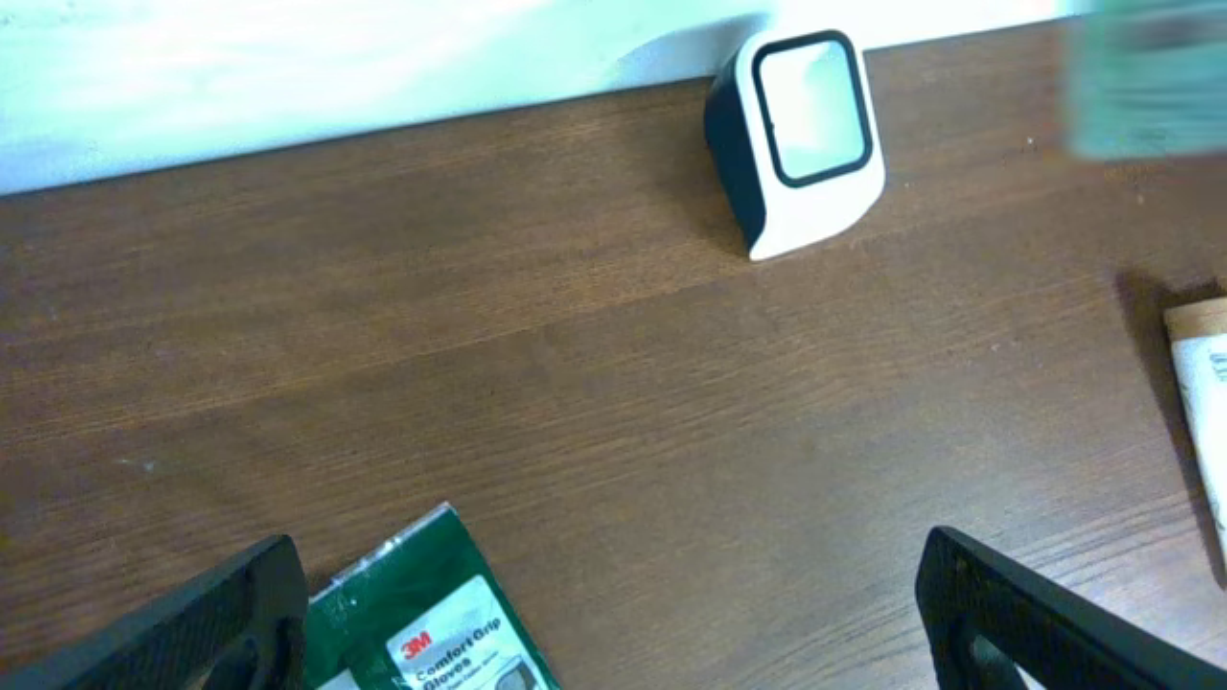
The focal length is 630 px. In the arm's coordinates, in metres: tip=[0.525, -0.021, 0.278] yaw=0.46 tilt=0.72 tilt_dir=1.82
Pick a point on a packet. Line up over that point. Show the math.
Packet: at (411, 625)
Going straight down, the gripper lands at: (524, 514)
Error right in the picture: about -0.058 m
Error up in the picture: about -0.059 m
Picture right, in the arm's axes = (cos(yaw), sin(yaw)) = (cos(0.46), sin(0.46)) = (0.896, 0.444)
Picture up, in the arm's axes = (-sin(yaw), cos(yaw)) = (-0.444, 0.896)
Move = error right * picture right + error up * picture up = -0.058 * (0.896, 0.444) + (-0.059) * (-0.444, 0.896) = (-0.026, -0.079) m
Goal = tip + move = (0.525, -0.021) + (-0.026, -0.079) = (0.499, -0.100) m
Distance to move = sqrt((-0.026)^2 + (-0.079)^2) = 0.083 m
Lined up already (within 0.02 m)? 0.083 >= 0.02, so no
